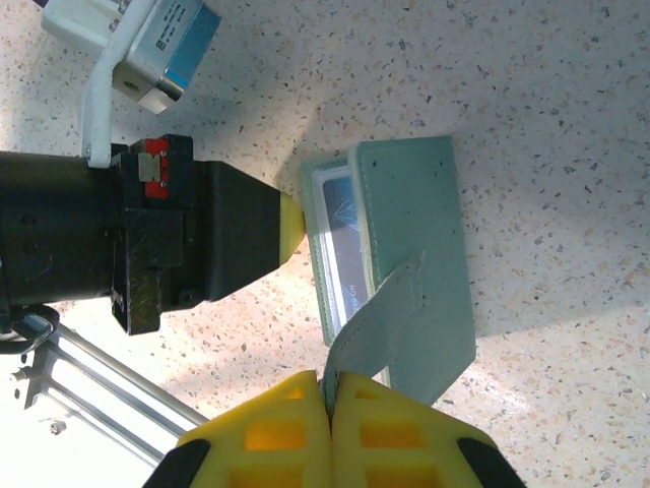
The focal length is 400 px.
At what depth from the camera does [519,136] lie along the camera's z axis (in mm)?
182

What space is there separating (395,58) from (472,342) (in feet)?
0.47

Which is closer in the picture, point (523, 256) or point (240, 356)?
point (523, 256)

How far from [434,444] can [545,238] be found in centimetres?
15.5

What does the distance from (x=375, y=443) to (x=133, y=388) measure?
0.27 m

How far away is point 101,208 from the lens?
0.463 ft

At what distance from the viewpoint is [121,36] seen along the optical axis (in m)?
0.14

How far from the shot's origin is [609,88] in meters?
0.17

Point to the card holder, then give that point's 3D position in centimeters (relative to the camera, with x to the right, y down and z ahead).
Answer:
(411,218), at (3.3, -1.2, 15.5)

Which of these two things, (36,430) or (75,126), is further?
(36,430)

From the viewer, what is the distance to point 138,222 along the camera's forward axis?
4.97 inches

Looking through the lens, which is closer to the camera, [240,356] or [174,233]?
[174,233]

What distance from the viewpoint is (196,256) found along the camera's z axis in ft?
0.55

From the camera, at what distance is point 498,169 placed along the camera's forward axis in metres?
0.19

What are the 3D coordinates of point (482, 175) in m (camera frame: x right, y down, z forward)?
(0.075, -0.035, 0.190)

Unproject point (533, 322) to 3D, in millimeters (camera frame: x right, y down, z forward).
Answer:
(101, 36, 193)

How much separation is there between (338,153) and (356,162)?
75 millimetres

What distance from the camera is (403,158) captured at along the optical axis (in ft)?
0.50
